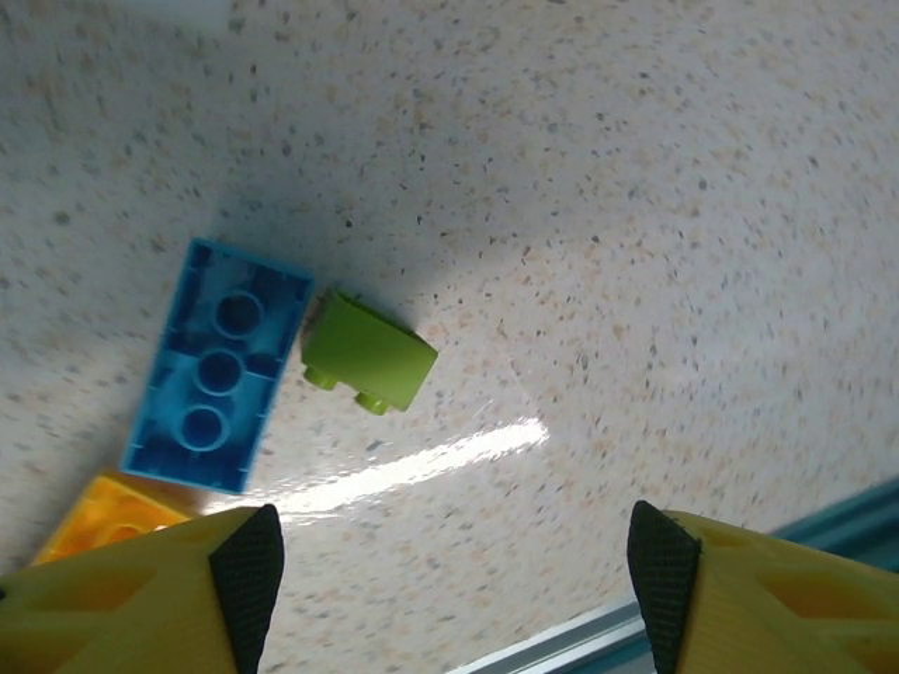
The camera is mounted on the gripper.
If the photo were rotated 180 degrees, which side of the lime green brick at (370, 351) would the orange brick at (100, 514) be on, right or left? right
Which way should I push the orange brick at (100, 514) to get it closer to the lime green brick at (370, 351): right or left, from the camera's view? right
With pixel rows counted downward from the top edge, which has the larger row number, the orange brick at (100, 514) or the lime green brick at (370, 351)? the orange brick
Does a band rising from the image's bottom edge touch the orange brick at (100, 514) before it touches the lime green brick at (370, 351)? yes
